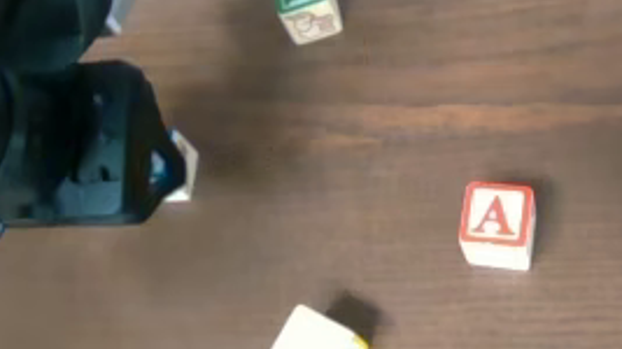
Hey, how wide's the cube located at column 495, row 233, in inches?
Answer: 1.3 inches
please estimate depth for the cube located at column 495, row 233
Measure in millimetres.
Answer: 338 millimetres
